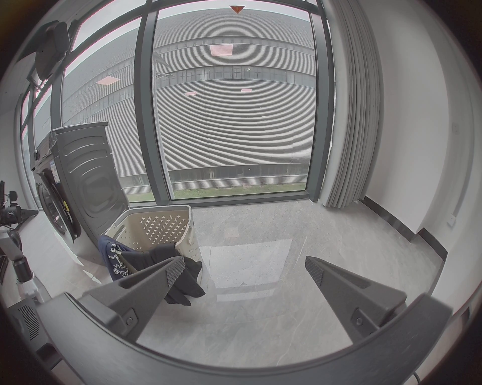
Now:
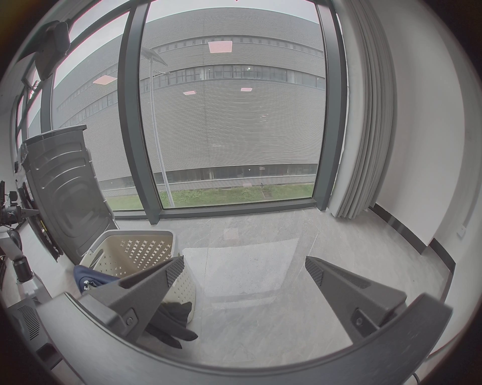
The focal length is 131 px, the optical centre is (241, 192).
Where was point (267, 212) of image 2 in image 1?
[264, 202]
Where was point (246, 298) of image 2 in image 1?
[245, 268]
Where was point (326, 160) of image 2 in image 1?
[316, 156]
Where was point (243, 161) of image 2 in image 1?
[243, 157]
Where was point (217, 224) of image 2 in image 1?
[220, 212]
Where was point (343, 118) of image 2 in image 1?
[330, 119]
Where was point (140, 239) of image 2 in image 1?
[159, 215]
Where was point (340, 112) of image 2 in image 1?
[328, 113]
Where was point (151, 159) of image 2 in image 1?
[162, 154]
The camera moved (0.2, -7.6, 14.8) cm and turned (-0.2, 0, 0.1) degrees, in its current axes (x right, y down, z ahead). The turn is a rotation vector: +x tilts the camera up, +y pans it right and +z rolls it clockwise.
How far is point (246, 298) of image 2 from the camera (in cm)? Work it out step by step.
Same point in image 1: (245, 268)
Lens distortion: too large to triangulate
Depth by eye: about 49.6 cm
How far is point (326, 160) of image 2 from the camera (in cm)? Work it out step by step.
Same point in image 1: (316, 156)
Lens distortion: too large to triangulate
Depth by eye: about 94.7 cm
